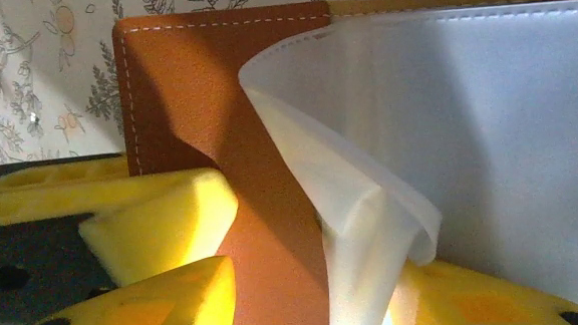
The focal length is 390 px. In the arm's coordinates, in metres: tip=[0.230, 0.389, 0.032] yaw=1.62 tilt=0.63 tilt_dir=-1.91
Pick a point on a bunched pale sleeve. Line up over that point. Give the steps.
Bunched pale sleeve: pixel (369, 247)
Going straight down, the gripper lands at: (330, 257)
Offset right in the picture ≈ 0.011 m
Offset up in the picture ≈ 0.007 m
Picture right, in the arm's axes = (cos(yaw), sin(yaw)) = (cos(1.62), sin(1.62)) = (-0.049, 0.999)
Picture up, in the arm's axes = (-sin(yaw), cos(yaw)) = (-0.999, -0.049)
Move = offset right × picture right + offset up × picture up = 0.011 × (-0.049, 0.999) + 0.007 × (-0.999, -0.049) = (-0.008, 0.011) m
Goal = tip + move = (0.230, 0.389) + (-0.008, 0.011) = (0.222, 0.400) m
Distance to move = √((-0.008)² + 0.011²) = 0.014 m
Lined up already (within 0.02 m)? 0.014 < 0.02, so yes
